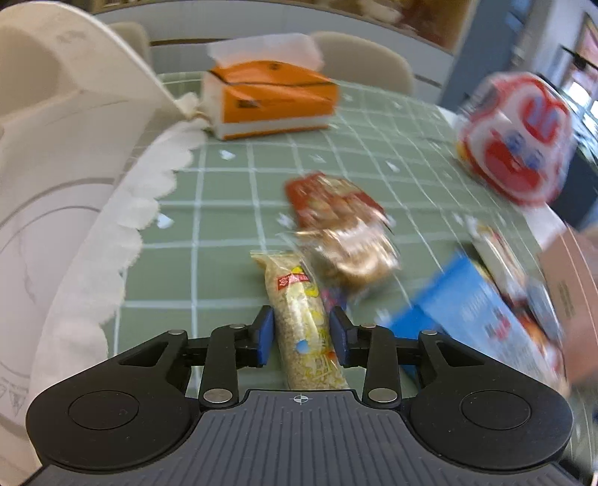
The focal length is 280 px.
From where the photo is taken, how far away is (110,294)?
0.15m

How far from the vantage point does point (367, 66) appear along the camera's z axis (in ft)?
2.16

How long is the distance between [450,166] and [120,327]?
45.1cm

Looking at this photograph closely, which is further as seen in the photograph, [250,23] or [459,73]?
[459,73]

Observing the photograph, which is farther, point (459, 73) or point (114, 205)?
point (459, 73)

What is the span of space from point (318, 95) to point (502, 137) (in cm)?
27.9

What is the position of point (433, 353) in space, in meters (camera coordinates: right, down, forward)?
(0.042, 0.034, 0.076)

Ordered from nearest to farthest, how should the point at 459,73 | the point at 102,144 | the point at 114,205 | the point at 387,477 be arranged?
1. the point at 387,477
2. the point at 114,205
3. the point at 102,144
4. the point at 459,73

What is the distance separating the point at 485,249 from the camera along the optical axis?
0.714 feet

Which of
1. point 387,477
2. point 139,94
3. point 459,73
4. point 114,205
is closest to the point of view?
point 387,477

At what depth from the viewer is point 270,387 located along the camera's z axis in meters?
0.14

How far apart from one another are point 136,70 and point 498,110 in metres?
0.49

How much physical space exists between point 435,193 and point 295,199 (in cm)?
18.8

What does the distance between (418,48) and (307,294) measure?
138.0 centimetres

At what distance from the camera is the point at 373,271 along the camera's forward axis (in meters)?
0.18

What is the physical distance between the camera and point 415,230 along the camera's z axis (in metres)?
0.25

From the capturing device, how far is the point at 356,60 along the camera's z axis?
0.65 meters

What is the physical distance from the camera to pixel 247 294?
17.5 centimetres

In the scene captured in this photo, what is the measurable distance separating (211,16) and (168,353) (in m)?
1.21

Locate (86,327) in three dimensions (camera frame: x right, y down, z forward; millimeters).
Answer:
(-128, 49, 127)

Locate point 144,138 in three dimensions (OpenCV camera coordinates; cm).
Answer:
(-18.1, -12.7, 27.4)

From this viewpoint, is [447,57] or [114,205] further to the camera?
[447,57]

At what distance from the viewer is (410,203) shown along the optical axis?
0.928 ft
